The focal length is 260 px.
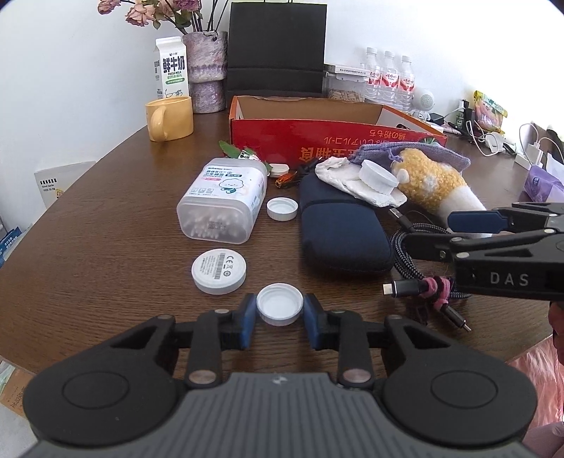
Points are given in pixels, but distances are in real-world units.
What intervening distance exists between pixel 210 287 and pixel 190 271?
3.2 centimetres

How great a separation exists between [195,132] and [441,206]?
0.47m

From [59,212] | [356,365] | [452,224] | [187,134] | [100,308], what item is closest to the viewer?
[356,365]

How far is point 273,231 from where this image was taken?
23.6cm

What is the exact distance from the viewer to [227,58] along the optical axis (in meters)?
0.57

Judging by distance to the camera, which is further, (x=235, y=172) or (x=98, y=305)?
(x=235, y=172)

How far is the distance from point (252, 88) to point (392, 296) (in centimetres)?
64.5

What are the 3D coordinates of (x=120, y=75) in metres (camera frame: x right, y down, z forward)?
(-0.530, -0.530, 0.630)

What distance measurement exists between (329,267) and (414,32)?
882 millimetres

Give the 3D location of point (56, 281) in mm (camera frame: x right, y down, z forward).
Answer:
(-202, 42, 170)

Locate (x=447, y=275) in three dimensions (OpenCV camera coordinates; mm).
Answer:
(148, 36, 198)

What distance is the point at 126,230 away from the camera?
0.23 m

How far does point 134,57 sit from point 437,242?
0.93 metres

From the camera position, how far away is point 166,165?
1.173 feet

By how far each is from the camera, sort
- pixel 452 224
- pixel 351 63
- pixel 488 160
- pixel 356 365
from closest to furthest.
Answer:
pixel 356 365
pixel 452 224
pixel 488 160
pixel 351 63

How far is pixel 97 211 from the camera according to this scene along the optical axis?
0.26 meters

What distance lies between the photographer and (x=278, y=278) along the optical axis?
194 millimetres

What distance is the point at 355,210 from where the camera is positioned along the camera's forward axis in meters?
0.22

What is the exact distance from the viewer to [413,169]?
233 mm

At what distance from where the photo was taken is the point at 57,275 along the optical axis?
0.18 meters

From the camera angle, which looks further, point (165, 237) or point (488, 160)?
point (488, 160)

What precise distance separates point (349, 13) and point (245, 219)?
0.78 m
